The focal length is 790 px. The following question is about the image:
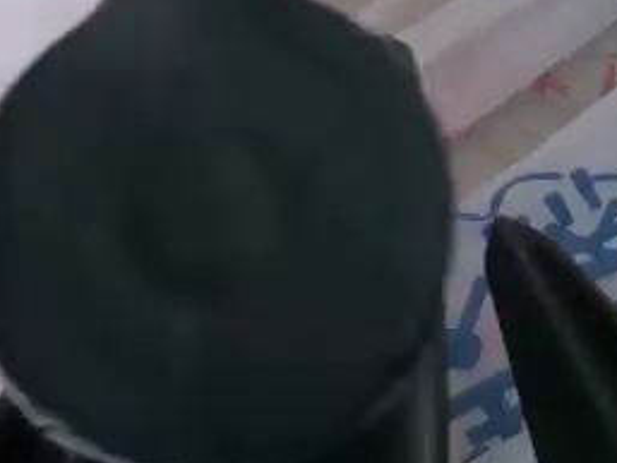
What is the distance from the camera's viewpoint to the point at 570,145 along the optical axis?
18.1cm

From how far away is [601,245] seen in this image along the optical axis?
0.18 m

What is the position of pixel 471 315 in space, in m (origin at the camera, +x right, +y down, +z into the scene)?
(0.036, 0.018, 0.174)

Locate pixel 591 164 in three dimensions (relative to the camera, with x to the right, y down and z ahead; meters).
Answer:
(0.062, -0.015, 0.180)

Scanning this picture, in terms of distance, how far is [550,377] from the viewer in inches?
3.89

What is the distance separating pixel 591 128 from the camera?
0.18 metres

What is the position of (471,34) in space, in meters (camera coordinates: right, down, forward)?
(0.037, -0.045, 0.186)

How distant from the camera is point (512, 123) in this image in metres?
0.18

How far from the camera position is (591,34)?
186 mm

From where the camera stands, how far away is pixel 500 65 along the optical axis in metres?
0.18

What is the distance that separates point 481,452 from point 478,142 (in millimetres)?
69

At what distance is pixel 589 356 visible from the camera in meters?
0.09

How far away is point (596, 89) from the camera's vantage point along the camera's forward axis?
7.25 inches
